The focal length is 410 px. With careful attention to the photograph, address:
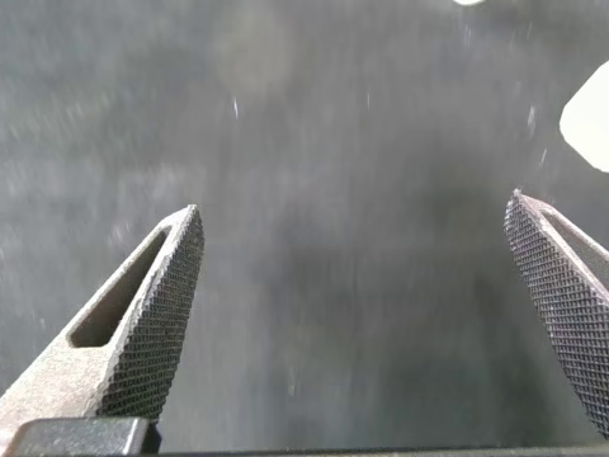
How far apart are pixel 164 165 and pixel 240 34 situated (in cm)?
10.2

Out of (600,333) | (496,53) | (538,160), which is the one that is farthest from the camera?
(496,53)

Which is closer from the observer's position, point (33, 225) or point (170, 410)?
point (170, 410)

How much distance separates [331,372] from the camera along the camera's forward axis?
0.590 feet

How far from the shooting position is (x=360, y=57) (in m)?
0.251

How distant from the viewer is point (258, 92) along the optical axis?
245 mm

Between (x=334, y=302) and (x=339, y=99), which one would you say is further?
(x=339, y=99)

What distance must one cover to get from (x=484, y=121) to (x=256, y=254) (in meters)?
0.148

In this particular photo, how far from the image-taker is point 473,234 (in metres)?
0.202

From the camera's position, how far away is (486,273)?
19.4 cm

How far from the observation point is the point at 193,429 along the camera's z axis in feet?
0.587

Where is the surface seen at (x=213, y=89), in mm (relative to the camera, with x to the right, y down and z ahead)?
(-54, -84, 248)

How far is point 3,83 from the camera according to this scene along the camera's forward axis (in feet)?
0.857

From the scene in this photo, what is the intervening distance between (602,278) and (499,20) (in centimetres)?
22.8

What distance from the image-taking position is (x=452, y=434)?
0.168 metres

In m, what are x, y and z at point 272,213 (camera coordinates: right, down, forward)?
(-0.017, -0.008, 0.215)

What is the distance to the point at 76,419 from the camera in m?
0.064

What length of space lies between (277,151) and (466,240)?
111 millimetres

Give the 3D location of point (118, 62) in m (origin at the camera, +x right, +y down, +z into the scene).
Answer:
(-0.117, -0.104, 0.260)

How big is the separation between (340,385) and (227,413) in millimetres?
51

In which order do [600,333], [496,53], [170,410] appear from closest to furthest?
[600,333], [170,410], [496,53]

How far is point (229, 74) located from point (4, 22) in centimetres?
16.5

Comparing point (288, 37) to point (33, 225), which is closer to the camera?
point (33, 225)
